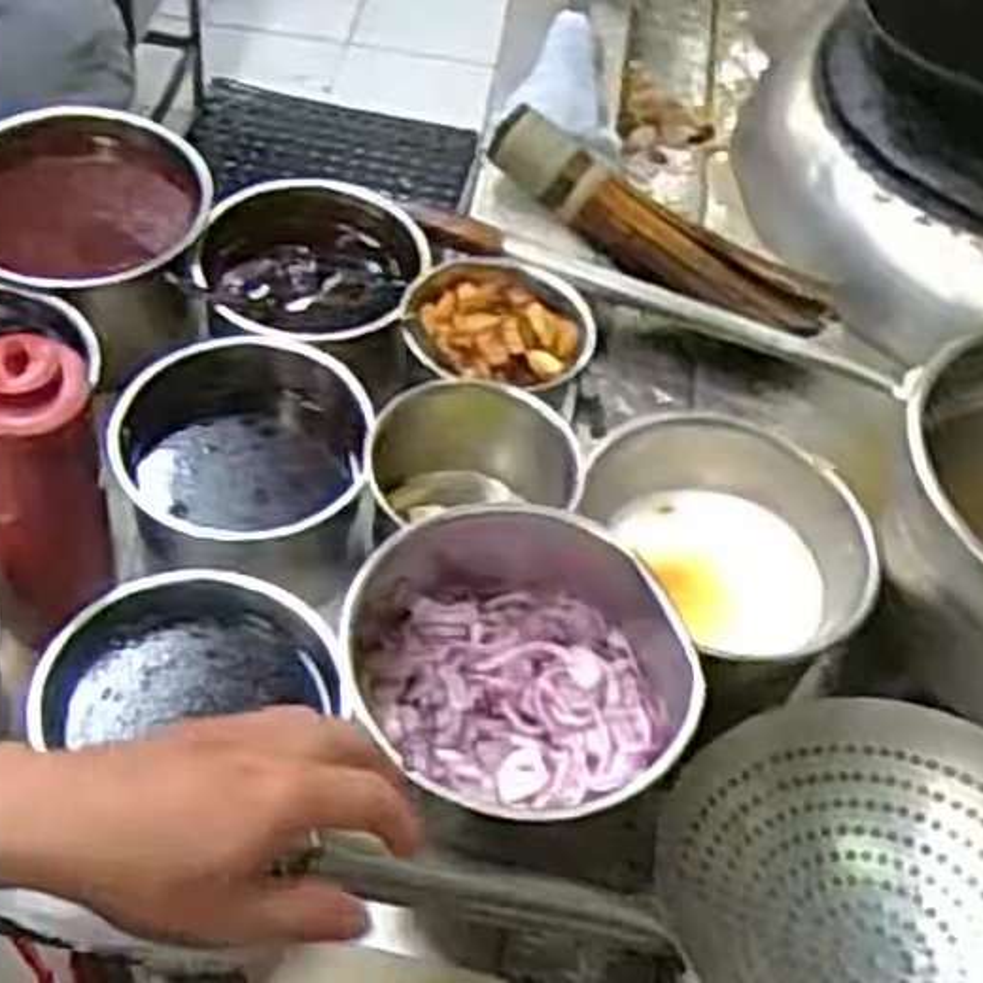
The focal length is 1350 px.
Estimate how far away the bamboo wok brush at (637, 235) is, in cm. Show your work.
Edges: (491, 136), (817, 334)
True size parallel to the image plane ≈ 28.6 cm
Size in pixels = √((817 - 491)² + (334 - 136)²) = 381 px
Depth = focal length × true size / size in pixels = 1350 × 28.6 / 381 = 101.3 cm
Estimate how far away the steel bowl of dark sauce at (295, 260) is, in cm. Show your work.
Edges: (189, 263), (431, 263)
True size parallel to the image plane ≈ 16.8 cm
Size in pixels = 431 - 189 = 242 px
Depth = focal length × true size / size in pixels = 1350 × 16.8 / 242 = 93.7 cm
